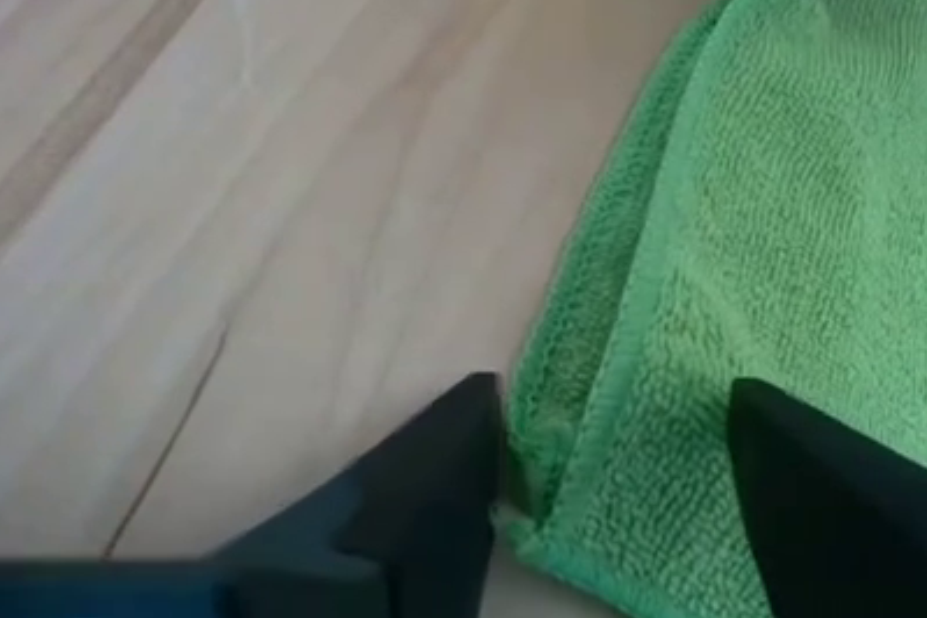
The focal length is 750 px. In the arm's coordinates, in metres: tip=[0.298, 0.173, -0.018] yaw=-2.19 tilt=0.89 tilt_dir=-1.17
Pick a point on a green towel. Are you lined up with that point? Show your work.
Green towel: pixel (846, 242)
Spot straight below the gripper: (613, 417)
Offset right in the image ≈ 0.063 m
Offset up in the image ≈ 0.044 m
Image right, in the arm's axes = (cos(yaw), sin(yaw)) = (cos(-2.19), sin(-2.19)) = (-0.580, -0.814)
Image up, in the arm's axes = (-sin(yaw), cos(yaw)) = (0.814, -0.580)
Move = offset right × image right + offset up × image up = 0.063 × (-0.580, -0.814) + 0.044 × (0.814, -0.580) = (-0.001, -0.077) m
Goal = tip + move = (0.298, 0.173) + (-0.001, -0.077) = (0.297, 0.096) m
Distance to move = √((-0.001)² + (-0.077)²) = 0.077 m
Lined up (within 0.02 m)? 0.077 ≥ 0.02, so no
